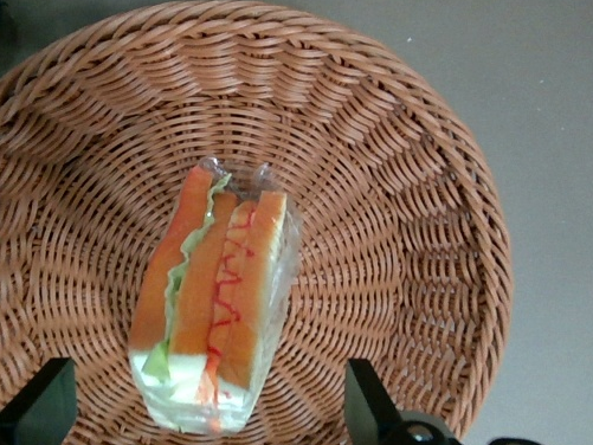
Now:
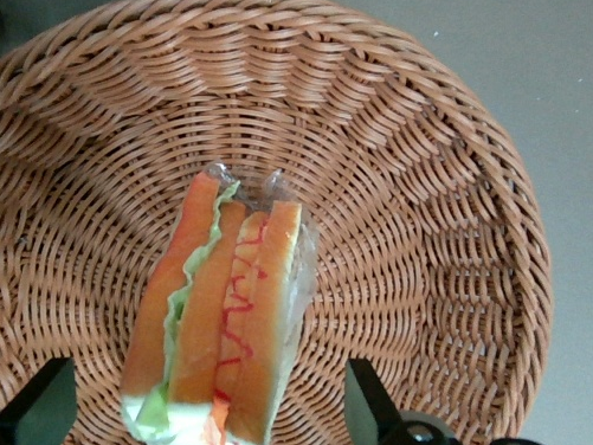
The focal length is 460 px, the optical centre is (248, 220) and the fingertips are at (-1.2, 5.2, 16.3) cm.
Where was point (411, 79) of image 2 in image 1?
[382, 82]
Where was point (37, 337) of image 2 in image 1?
[47, 318]
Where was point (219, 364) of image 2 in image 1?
[212, 326]
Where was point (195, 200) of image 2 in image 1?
[191, 191]
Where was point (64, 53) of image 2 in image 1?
[74, 60]
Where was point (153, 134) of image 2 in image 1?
[152, 132]
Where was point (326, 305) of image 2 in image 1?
[310, 287]
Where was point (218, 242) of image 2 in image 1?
[211, 226]
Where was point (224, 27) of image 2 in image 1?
[215, 36]
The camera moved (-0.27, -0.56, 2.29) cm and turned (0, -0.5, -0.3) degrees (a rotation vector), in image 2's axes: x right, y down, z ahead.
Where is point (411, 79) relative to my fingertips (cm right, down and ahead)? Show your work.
Same point in image 1: (382, 82)
Lens distortion: small
With the camera's turn undone = (382, 82) rotated by (0, 0.5, 0.3) degrees = (387, 82)
Shift in x = 387 − 411 = -24 px
Pixels from centre = 387 − 248 = 139 px
Depth = (focal length × move right − pixels from centre × move ahead) ÷ shift = (460 × (-0.27) − 139 × 2.29) ÷ (-24) = (-124.2 − 318.31) ÷ (-24) = -442.51 ÷ (-24) = 18.4 cm
Right of the camera = (x − centre x) × depth ÷ focal length = (411 − 248) × 18.4 ÷ 460 = 6.5 cm
Down from the camera = (y − centre y) × depth ÷ focal length = (79 − 220) × 18.4 ÷ 460 = -5.6 cm
From the fingertips = (right, down, depth) − fingertips = (6.5, -5.6, 18.4) − (-1.2, 5.2, 16.3) = (7.7, -10.8, 2.1) cm
If I closed now, would that point be between the fingertips? no
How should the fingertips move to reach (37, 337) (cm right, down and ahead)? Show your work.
Same point in image 1: (47, 318)
Lens distortion: small
With the camera's turn undone = (47, 318) rotated by (0, 0.5, 0.3) degrees = (51, 317)
Shift in y = 317 − 337 = -20 px
Pixels from centre = 317 − 220 = 97 px
Depth = (focal length × move down − pixels from centre × move ahead) ÷ shift = (460 × (-0.56) − 97 × 2.29) ÷ (-20) = (-257.6 − 222.13) ÷ (-20) = -479.73 ÷ (-20) = 24.0 cm
Right of the camera = (x − centre x) × depth ÷ focal length = (37 − 248) × 24.0 ÷ 460 = -11.0 cm
Down from the camera = (y − centre y) × depth ÷ focal length = (337 − 220) × 24.0 ÷ 460 = 6.1 cm
From the fingertips = (right, down, depth) − fingertips = (-11.0, 6.1, 24.0) − (-1.2, 5.2, 16.3) = (-9.8, 0.9, 7.7) cm
If I closed now, would that point be between the fingertips? no
